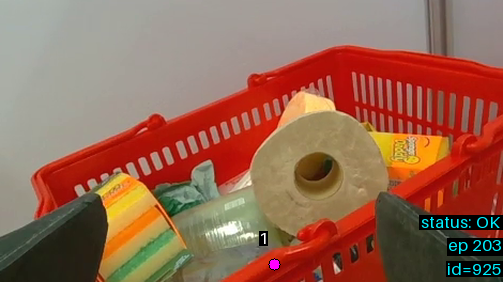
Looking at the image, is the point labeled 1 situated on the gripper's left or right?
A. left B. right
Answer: B.
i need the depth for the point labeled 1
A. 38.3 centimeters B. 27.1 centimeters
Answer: B.
